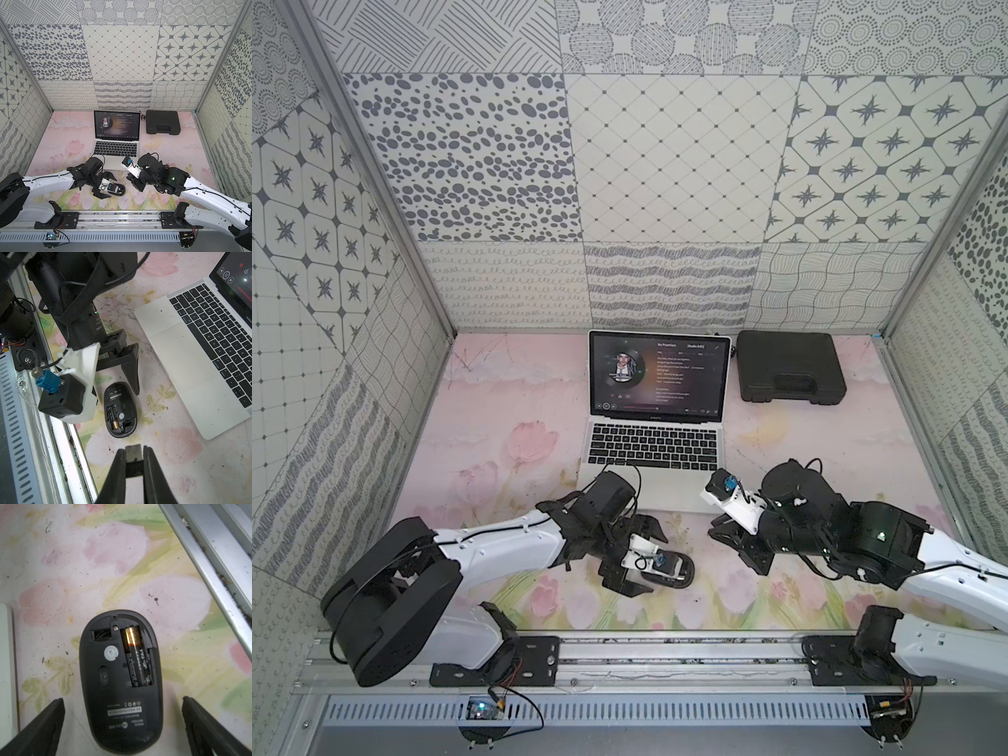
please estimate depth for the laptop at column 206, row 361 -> 28.2cm.
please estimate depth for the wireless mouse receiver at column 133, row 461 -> 9.5cm.
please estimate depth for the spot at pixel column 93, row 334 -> 19.2cm.
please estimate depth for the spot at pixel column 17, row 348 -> 35.3cm.
